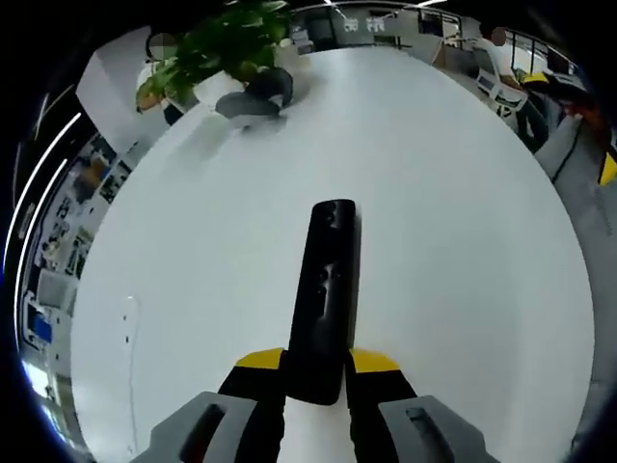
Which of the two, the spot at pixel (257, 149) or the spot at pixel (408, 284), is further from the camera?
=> spot at pixel (257, 149)
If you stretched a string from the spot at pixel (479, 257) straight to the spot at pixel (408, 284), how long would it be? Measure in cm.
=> 7.4
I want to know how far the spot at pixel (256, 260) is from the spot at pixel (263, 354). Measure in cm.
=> 10.1
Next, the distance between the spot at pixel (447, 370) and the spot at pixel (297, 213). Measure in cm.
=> 18.8
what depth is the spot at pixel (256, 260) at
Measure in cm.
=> 17.8
